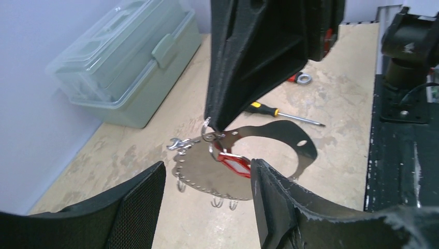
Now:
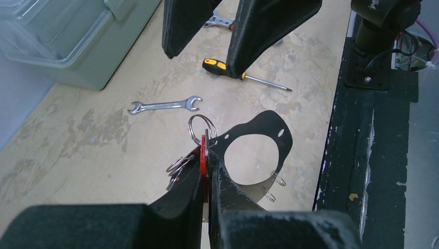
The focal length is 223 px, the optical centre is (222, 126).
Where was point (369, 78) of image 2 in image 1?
[405, 112]
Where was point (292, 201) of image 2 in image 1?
hidden
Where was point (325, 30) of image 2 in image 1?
[353, 69]
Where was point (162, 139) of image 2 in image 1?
hidden
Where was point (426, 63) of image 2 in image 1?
out of view
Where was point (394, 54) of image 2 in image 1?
[429, 88]
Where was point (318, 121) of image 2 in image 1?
[356, 155]
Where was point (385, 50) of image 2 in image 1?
[419, 85]
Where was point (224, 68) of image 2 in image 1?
[257, 106]
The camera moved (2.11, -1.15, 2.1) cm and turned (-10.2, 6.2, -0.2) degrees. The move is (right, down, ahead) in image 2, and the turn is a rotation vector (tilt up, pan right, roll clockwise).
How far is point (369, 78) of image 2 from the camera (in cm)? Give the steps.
In image 1: (405, 112)
Lens distortion: small
With the camera's turn undone = (405, 112) rotated by (10.2, -6.2, 0.2) degrees = (372, 75)
Parallax in x = 372 - 369 = 3 px, too small to triangulate
Depth: about 39.3 cm
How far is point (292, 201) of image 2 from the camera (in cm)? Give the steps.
In image 1: hidden, so can't triangulate
Depth: about 34.4 cm
